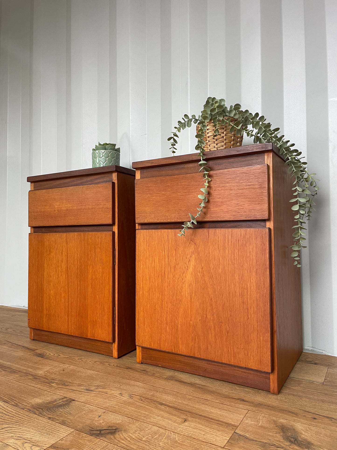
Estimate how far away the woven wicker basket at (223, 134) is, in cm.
104.9
